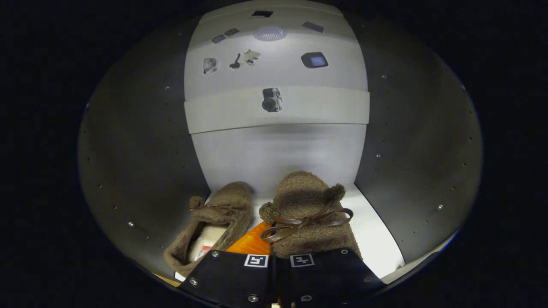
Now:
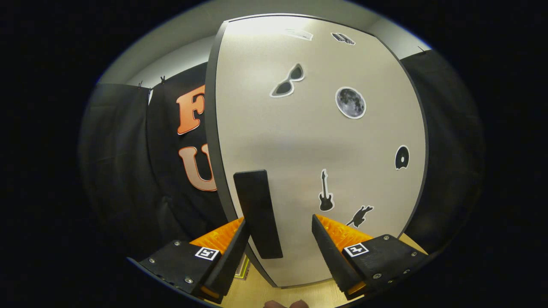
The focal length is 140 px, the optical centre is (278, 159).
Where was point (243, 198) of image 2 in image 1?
moved
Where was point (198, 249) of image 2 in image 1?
on the gripper
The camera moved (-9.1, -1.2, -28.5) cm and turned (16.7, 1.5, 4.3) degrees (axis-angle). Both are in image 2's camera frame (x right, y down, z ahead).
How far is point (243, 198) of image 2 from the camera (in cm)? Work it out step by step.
Same point in image 1: it moved, so can't triangulate
Estimated depth ≈ 11.7 cm
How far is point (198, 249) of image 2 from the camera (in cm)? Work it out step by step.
Same point in image 1: it moves with the camera, so can't triangulate
Estimated depth ≈ 6.3 cm
